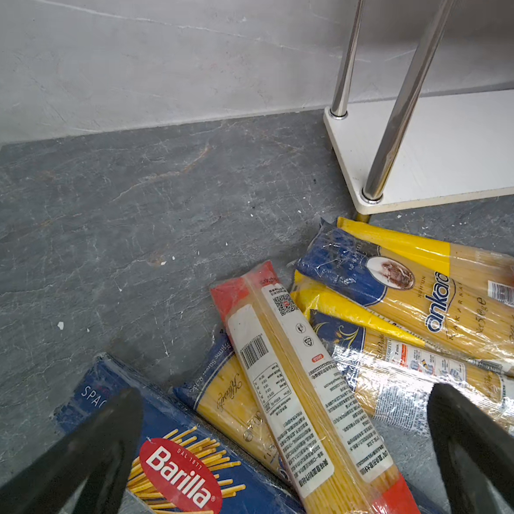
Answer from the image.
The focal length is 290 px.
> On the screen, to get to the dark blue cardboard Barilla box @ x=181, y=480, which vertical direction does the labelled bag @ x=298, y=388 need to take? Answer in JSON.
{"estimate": "down"}
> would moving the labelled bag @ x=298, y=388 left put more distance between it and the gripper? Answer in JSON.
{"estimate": false}
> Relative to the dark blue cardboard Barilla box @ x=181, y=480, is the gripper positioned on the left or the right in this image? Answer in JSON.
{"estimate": "right"}
